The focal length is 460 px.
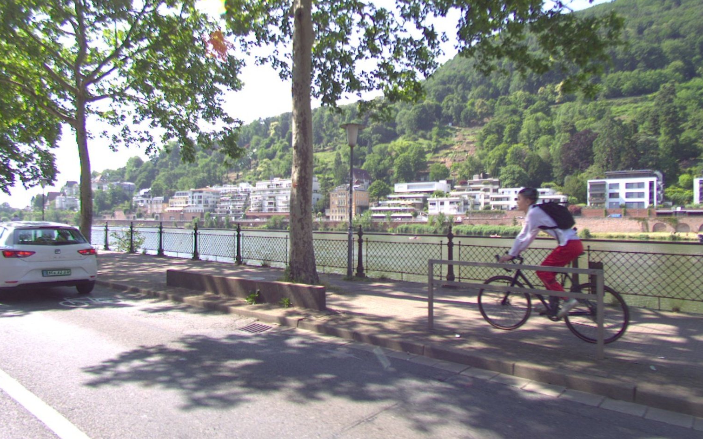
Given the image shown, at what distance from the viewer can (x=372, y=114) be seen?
14168mm

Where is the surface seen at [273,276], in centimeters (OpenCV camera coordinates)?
(-171, 121, 1013)

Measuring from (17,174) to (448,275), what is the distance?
3737cm

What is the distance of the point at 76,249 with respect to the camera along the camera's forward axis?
8.23m

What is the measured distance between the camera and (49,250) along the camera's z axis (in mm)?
7917

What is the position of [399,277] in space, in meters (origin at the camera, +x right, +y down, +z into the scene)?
(1.08, 1.27, 10.57)

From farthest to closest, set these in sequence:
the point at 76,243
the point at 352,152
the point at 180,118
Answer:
the point at 180,118
the point at 352,152
the point at 76,243

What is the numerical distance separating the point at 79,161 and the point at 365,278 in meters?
13.4

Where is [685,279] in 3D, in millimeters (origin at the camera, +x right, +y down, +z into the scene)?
(5238, 919, 7431)

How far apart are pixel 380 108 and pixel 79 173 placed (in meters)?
12.0

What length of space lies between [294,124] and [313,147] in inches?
24.3

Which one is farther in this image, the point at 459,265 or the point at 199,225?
the point at 199,225

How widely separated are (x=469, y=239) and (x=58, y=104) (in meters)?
19.8

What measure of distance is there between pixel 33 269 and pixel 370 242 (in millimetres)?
6914

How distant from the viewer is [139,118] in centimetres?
2130

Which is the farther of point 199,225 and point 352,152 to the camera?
point 199,225

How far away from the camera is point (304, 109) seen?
376 inches

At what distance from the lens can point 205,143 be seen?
69.3ft

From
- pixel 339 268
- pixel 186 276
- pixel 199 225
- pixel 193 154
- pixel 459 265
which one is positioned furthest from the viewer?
pixel 193 154

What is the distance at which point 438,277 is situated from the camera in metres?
10.4

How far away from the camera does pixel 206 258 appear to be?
1513 centimetres

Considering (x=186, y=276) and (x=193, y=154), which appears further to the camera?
(x=193, y=154)

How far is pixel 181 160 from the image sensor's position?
1992 cm
